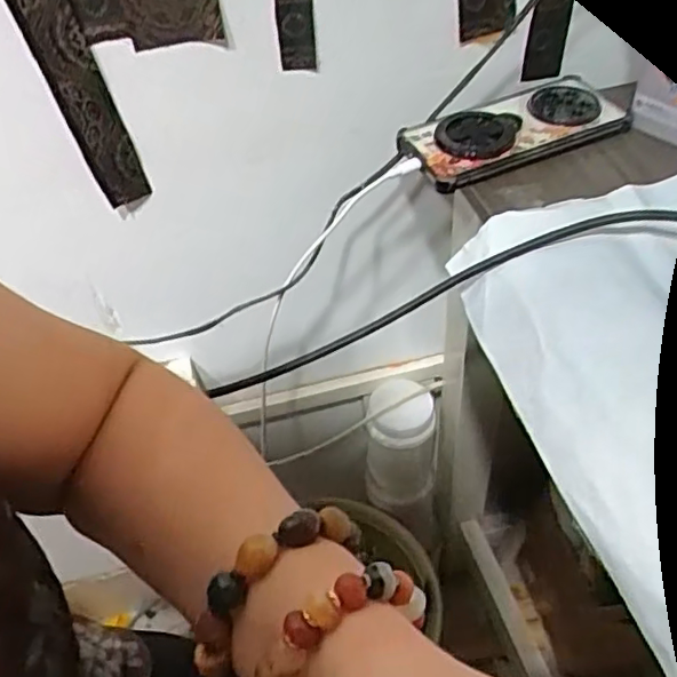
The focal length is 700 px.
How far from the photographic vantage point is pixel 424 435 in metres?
0.761

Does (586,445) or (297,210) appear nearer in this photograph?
(586,445)

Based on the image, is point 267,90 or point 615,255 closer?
point 615,255

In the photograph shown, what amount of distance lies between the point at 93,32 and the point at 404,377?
18.60 inches

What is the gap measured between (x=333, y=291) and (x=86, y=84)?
30.9 cm

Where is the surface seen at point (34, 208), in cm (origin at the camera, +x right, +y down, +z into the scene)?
(-23.3, -10.0, 53.8)

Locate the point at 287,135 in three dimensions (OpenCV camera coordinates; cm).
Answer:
(-4.2, -16.9, 58.3)

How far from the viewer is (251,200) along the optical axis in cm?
62.6

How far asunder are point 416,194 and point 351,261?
9.9 centimetres

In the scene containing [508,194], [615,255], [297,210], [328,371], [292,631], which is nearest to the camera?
[292,631]

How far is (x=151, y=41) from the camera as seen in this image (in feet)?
1.663

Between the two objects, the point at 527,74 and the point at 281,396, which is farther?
the point at 281,396

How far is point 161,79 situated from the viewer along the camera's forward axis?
507 mm

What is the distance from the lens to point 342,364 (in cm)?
78.1

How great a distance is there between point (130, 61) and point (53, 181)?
0.106m

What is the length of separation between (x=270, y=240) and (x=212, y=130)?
0.131m

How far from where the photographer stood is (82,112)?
1.673 feet

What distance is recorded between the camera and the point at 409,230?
2.170 feet

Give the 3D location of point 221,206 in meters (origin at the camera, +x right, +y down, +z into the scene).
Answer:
(-0.104, -0.117, 0.620)

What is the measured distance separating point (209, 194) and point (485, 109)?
0.241 meters

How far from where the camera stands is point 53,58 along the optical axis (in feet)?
1.584

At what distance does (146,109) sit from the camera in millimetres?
524

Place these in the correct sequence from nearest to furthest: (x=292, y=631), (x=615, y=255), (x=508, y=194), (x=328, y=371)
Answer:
(x=292, y=631) → (x=615, y=255) → (x=508, y=194) → (x=328, y=371)
